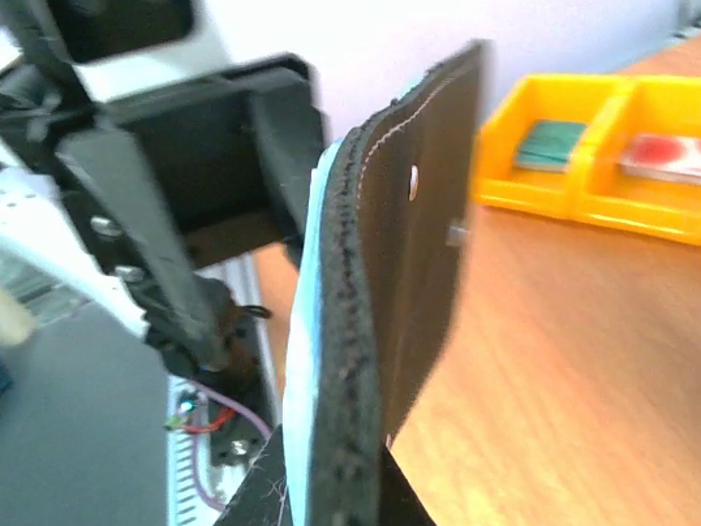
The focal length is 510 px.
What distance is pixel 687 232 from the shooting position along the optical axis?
477 millimetres

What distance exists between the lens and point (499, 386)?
0.47 metres

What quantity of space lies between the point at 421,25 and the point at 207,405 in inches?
21.61

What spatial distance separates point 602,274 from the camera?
0.51 meters

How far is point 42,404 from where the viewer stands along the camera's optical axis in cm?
64.7

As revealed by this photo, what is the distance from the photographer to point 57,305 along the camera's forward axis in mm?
790

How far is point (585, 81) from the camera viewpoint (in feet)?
1.98

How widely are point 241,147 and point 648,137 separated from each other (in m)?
0.56

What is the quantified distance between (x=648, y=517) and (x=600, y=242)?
0.27 m

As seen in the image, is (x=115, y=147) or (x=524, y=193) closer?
(x=115, y=147)

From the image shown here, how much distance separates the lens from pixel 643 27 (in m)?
0.78

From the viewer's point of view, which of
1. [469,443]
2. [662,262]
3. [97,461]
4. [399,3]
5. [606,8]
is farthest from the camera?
[606,8]

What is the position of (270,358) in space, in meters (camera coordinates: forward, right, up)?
(0.577, -0.091, -0.109)

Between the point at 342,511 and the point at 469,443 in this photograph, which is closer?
the point at 342,511

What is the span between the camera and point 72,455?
572mm

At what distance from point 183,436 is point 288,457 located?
521mm

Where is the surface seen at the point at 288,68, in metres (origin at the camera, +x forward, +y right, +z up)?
(0.188, -0.023, 0.072)

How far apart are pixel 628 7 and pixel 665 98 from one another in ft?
0.90

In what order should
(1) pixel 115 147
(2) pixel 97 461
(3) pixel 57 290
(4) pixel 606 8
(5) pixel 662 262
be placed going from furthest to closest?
(3) pixel 57 290 > (4) pixel 606 8 > (2) pixel 97 461 > (5) pixel 662 262 > (1) pixel 115 147

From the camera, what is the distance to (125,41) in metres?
0.15

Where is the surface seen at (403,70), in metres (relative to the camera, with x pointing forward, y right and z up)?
(0.721, 0.073, 0.268)
